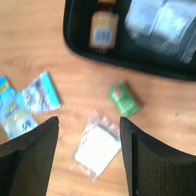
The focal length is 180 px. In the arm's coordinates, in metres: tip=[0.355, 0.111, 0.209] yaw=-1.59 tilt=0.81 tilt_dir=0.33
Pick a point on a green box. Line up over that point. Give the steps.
Green box: pixel (124, 99)
Going straight down, the gripper lands at: (125, 97)
Error right in the picture ~ -0.003 m
Error up in the picture ~ -0.003 m
Picture right, in the arm's axes = (cos(yaw), sin(yaw)) = (cos(-1.59), sin(-1.59)) = (-0.019, -1.000)
Picture up, in the arm's axes = (-sin(yaw), cos(yaw)) = (1.000, -0.019)
Move = error right * picture right + error up * picture up = -0.003 * (-0.019, -1.000) + (-0.003) * (1.000, -0.019) = (-0.003, 0.003) m
Goal = tip + move = (0.355, 0.111) + (-0.003, 0.003) = (0.352, 0.114) m
Length of the move = sqrt((-0.003)**2 + 0.003**2) = 0.004 m
Lined up to begin with (within 0.02 m)? 0.004 < 0.02, so yes
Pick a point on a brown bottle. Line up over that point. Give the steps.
Brown bottle: pixel (102, 30)
Going straight down, the gripper lands at: (125, 97)
Error right in the picture ~ -0.032 m
Error up in the picture ~ 0.108 m
Picture right, in the arm's axes = (cos(yaw), sin(yaw)) = (cos(-1.59), sin(-1.59)) = (-0.019, -1.000)
Picture up, in the arm's axes = (-sin(yaw), cos(yaw)) = (1.000, -0.019)
Move = error right * picture right + error up * picture up = -0.032 * (-0.019, -1.000) + 0.108 * (1.000, -0.019) = (0.109, 0.030) m
Goal = tip + move = (0.355, 0.111) + (0.109, 0.030) = (0.464, 0.141) m
Length of the move = sqrt(0.109**2 + 0.030**2) = 0.113 m
Lined up to begin with (within 0.02 m)? 0.113 >= 0.02, so no
